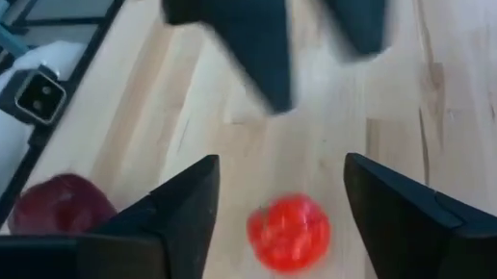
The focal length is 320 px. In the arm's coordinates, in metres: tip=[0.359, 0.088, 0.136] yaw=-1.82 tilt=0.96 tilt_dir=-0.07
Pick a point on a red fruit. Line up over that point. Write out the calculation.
Red fruit: pixel (288, 233)
Where the gripper would land: (315, 235)
Offset right in the picture ~ -0.016 m
Offset up in the picture ~ 0.001 m
Picture right, in the arm's axes = (cos(yaw), sin(yaw)) = (cos(-1.82), sin(-1.82)) = (-0.247, -0.969)
Picture up, in the arm's axes = (-sin(yaw), cos(yaw)) = (0.969, -0.247)
Move = offset right * picture right + offset up * picture up = -0.016 * (-0.247, -0.969) + 0.001 * (0.969, -0.247) = (0.005, 0.015) m
New position = tip + move = (0.359, 0.088) + (0.005, 0.015) = (0.364, 0.103) m
Length of the move = sqrt(0.005**2 + 0.015**2) = 0.016 m
Already lined up (within 0.02 m)? 0.016 < 0.02, so yes
